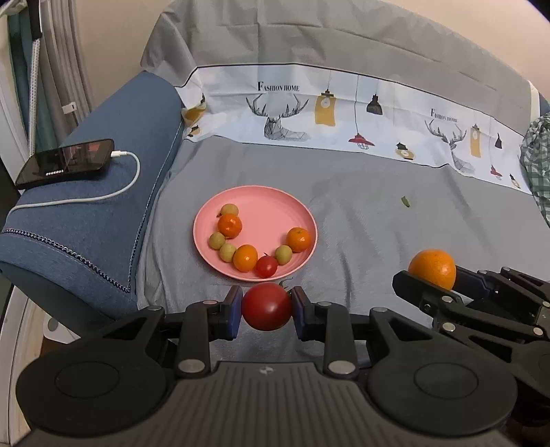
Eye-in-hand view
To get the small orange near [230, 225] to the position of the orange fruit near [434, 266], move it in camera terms 174 mm to the right, 32 mm down and 253 mm back.
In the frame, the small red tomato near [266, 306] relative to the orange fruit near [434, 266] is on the left.
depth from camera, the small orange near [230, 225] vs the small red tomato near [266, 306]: farther
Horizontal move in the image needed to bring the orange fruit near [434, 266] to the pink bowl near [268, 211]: left.
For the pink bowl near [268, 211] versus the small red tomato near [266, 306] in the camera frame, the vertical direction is up.
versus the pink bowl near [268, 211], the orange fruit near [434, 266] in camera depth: closer
